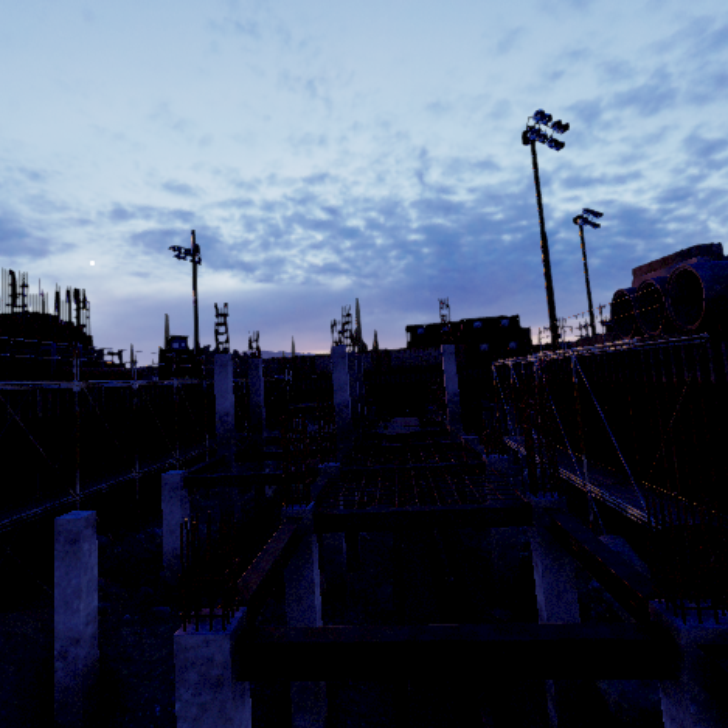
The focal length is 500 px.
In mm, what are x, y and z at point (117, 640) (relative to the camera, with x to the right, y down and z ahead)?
(-6463, 7147, 13152)

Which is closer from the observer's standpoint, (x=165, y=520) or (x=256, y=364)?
(x=165, y=520)

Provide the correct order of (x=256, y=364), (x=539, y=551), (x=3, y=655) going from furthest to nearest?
(x=256, y=364)
(x=3, y=655)
(x=539, y=551)

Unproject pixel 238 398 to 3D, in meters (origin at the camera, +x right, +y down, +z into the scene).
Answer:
(-10.40, 2.70, 40.45)

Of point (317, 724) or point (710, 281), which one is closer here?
point (317, 724)

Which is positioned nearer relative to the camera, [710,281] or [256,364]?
[710,281]

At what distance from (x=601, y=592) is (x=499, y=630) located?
30.9 feet

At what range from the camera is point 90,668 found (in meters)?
10.8

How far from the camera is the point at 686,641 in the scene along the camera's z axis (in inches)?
200

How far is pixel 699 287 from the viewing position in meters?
13.7

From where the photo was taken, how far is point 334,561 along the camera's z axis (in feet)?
50.0

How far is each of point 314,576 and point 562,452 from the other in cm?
1407

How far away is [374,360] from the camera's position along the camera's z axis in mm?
52478

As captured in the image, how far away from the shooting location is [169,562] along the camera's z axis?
15.5 meters

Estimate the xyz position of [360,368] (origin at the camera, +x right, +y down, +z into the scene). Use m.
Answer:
(-0.28, 0.20, 30.36)

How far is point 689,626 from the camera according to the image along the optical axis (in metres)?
5.10

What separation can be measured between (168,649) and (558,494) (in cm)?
1021

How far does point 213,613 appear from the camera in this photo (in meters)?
5.79

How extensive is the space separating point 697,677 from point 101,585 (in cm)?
1669

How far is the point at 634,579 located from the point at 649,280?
35.1ft

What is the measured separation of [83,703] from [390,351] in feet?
143

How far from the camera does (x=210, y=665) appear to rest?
5.32 m

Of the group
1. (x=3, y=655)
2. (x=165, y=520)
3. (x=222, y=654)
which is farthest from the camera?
(x=165, y=520)
